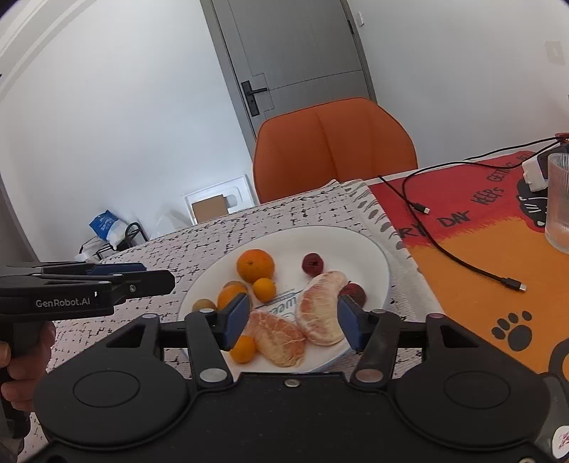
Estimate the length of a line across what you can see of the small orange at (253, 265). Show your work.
Real size ≈ 4.1 cm
Edge pixels: (237, 270), (272, 260)
Apparent size = √((272 − 237)² + (270 − 260)²) = 36 px
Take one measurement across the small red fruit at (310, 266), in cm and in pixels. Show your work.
Real size ≈ 2.3 cm
Edge pixels: (305, 272), (320, 257)
Apparent size = √((320 − 305)² + (272 − 257)²) = 21 px
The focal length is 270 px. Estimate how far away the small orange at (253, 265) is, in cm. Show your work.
Distance = focal length × real size ÷ apparent size = 270 × 4.1 ÷ 36 = 30.8 cm
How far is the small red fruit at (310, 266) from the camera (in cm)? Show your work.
Distance = focal length × real size ÷ apparent size = 270 × 2.3 ÷ 21 = 29.6 cm
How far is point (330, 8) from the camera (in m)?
1.216
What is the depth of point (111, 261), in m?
0.539
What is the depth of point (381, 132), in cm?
71.0
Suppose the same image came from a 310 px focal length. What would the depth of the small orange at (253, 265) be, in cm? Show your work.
Distance = focal length × real size ÷ apparent size = 310 × 4.1 ÷ 36 = 35.3 cm
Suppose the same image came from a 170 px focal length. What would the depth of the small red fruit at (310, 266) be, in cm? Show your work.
Distance = focal length × real size ÷ apparent size = 170 × 2.3 ÷ 21 = 18.6 cm
